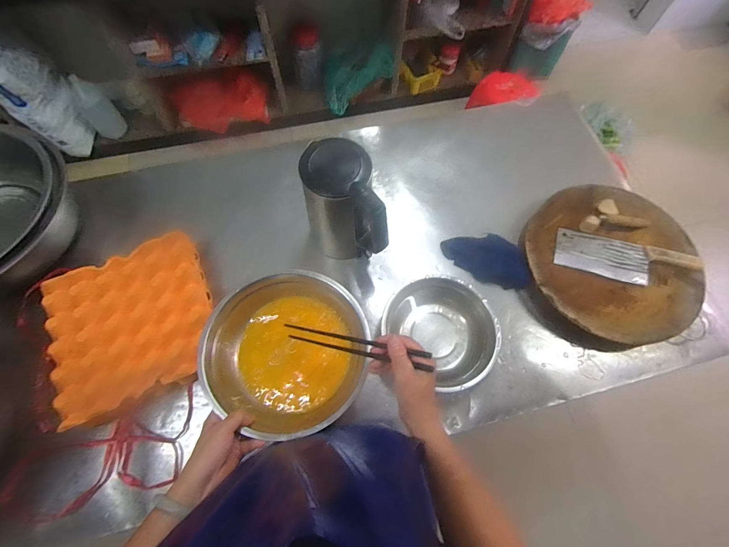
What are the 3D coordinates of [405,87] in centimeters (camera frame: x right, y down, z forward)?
(24.4, -111.2, 198.5)

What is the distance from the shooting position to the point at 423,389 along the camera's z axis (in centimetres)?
44.7

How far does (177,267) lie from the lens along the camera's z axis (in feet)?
2.266

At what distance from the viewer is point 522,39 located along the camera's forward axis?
6.098 ft

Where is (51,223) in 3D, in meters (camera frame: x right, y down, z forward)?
(-0.632, -0.101, 0.672)

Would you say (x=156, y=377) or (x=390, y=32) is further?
(x=390, y=32)

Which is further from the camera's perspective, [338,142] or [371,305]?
[371,305]

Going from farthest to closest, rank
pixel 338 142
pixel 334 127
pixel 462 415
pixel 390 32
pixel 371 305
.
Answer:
pixel 334 127 > pixel 390 32 > pixel 371 305 > pixel 462 415 > pixel 338 142

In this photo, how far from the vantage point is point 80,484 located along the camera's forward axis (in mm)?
626

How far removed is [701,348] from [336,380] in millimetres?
820

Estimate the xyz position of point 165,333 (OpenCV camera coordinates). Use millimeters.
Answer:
(-389, 117, 650)

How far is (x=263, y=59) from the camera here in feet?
5.090

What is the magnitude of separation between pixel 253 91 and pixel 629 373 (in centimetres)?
191.8

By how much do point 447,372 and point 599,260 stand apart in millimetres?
430

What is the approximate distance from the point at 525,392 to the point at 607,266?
33.6 cm

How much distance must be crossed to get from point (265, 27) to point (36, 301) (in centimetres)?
141.8

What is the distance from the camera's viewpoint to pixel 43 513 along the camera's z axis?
0.612m

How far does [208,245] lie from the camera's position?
821 mm

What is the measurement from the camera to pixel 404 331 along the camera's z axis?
0.702 m

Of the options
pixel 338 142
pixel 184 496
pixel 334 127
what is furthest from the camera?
pixel 334 127

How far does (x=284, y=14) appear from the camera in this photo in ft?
5.743

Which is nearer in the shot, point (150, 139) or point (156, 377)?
point (156, 377)

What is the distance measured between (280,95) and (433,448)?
6.119 ft
